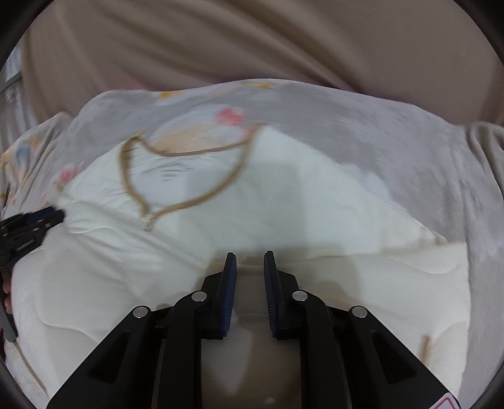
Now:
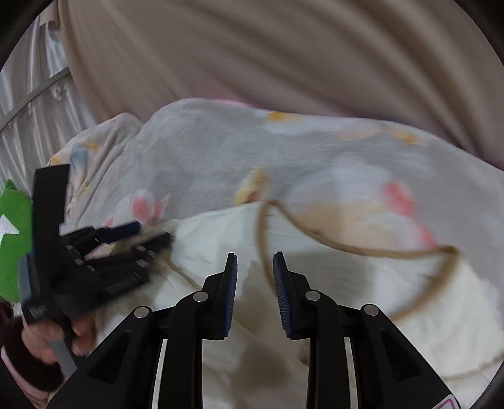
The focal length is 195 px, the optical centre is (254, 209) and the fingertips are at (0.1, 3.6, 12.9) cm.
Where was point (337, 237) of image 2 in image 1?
[176, 150]
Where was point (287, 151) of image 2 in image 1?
[166, 114]
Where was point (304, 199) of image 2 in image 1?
[160, 134]
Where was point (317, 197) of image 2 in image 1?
[169, 130]
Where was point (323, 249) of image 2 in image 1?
[164, 159]
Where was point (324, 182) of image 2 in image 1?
[177, 121]
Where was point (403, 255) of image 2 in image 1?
[224, 148]
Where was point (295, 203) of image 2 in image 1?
[154, 138]
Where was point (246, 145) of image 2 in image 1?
[140, 118]
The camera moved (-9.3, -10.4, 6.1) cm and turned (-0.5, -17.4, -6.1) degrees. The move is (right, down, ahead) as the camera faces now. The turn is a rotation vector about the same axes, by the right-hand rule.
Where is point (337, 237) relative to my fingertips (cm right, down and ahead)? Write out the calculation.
Match in image 1: (176, 150)
Lens distortion: too large to triangulate
Depth ≈ 16.6 cm
Right of the camera ≈ 7.5 cm
Down from the camera ≈ 2.5 cm
Offset = (right, down, depth) − fingertips = (7.5, 2.5, 16.6) − (0.1, 3.6, 12.9) = (7.4, -1.1, 3.7) cm
Would closing now pinch that exact spot? no
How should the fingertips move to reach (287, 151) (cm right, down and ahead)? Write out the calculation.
Match in image 1: (166, 114)
Lens distortion: too large to triangulate
Depth ≈ 26.4 cm
Right of the camera ≈ 4.6 cm
Down from the camera ≈ -8.2 cm
Offset = (right, down, depth) − fingertips = (4.6, -8.2, 26.4) − (0.1, 3.6, 12.9) = (4.5, -11.8, 13.5) cm
Would closing now pinch that exact spot? no
